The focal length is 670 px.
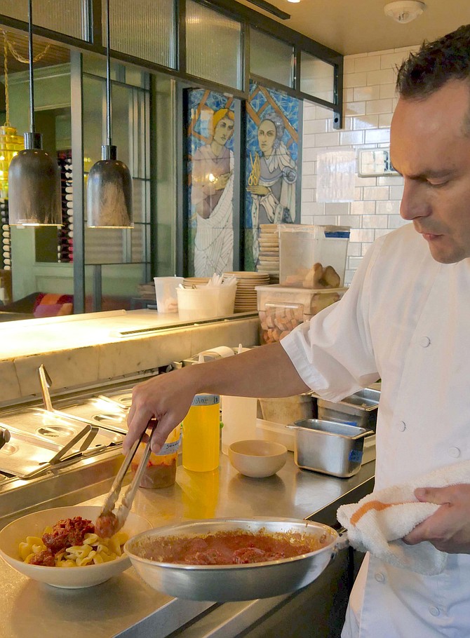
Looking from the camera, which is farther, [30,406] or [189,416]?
[30,406]

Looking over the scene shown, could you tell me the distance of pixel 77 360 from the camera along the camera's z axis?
2.50m

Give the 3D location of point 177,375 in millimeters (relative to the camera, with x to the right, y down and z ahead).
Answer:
(-129, 126, 1504)

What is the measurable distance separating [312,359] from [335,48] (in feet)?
11.9

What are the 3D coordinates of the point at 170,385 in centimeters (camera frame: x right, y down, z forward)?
(-14, 15, 148)

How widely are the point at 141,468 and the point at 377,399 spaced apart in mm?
1338

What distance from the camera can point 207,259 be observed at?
6.25 m

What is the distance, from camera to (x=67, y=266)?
7.02 metres

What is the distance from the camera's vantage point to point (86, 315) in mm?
3479

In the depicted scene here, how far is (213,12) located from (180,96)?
116 inches

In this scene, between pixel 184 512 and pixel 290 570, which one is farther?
pixel 184 512

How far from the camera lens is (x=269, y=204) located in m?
5.57

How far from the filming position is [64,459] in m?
1.85

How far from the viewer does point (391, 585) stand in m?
1.46

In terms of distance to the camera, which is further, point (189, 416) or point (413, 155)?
point (189, 416)

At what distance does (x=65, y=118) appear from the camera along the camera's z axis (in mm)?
7387

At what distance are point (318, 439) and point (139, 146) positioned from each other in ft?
17.1

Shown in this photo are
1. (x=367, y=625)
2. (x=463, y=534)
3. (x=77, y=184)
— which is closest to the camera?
(x=463, y=534)

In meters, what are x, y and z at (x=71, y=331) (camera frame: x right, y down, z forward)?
(-0.72, 0.06, 2.95)

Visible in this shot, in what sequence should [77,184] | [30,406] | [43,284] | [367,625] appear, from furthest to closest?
[43,284], [77,184], [30,406], [367,625]

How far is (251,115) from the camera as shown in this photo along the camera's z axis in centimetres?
569

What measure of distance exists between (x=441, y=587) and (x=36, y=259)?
6.68 metres

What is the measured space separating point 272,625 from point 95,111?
5638 mm
